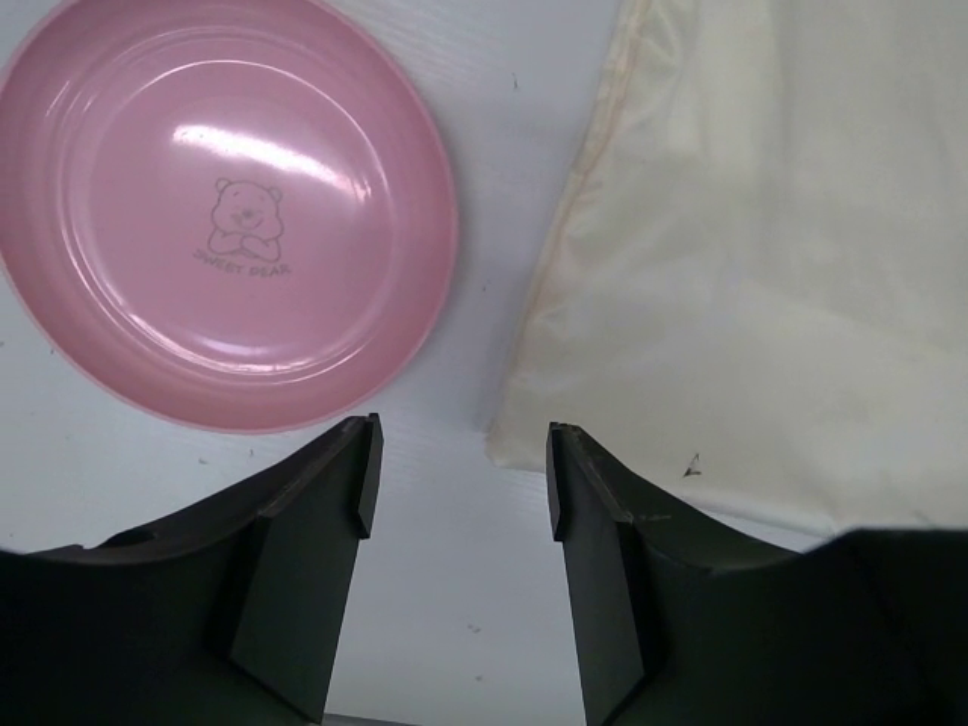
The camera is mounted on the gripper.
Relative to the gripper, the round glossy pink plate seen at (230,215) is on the left.
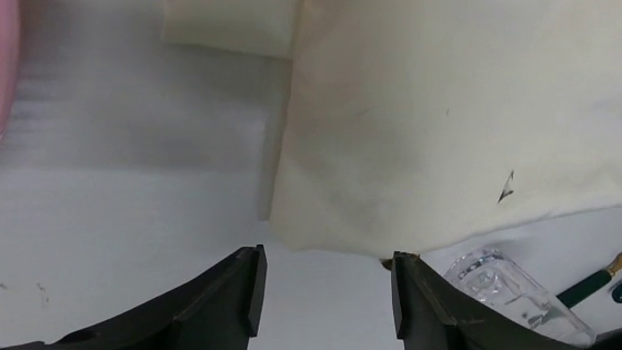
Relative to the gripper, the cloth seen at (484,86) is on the right.
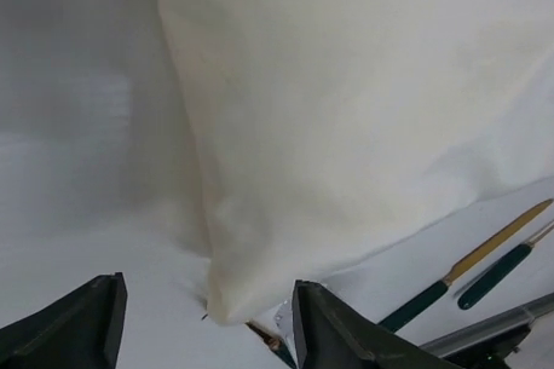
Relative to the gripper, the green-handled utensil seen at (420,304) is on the right.
